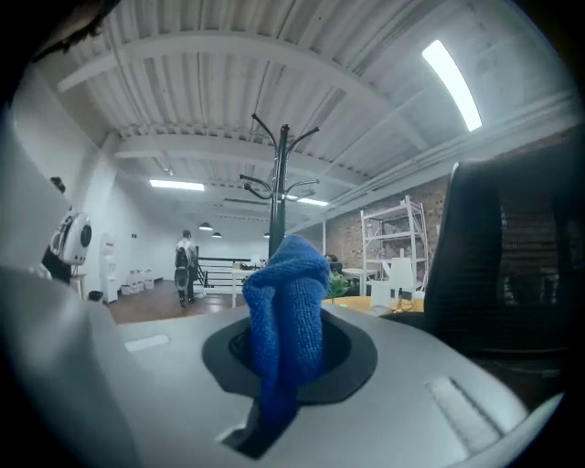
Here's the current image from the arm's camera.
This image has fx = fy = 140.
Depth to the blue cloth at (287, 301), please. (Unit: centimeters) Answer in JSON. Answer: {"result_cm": 7}
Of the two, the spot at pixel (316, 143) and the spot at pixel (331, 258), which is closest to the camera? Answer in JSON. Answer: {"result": "spot at pixel (316, 143)"}
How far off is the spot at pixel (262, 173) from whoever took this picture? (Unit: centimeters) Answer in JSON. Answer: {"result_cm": 312}
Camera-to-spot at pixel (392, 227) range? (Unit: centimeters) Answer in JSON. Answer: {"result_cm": 252}
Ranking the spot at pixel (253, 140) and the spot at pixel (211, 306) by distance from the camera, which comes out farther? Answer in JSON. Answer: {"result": "spot at pixel (211, 306)"}
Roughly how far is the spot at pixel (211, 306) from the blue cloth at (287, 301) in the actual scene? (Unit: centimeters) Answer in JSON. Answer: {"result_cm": 344}
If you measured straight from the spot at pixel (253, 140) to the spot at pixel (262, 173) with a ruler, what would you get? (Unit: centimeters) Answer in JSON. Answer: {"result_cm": 109}
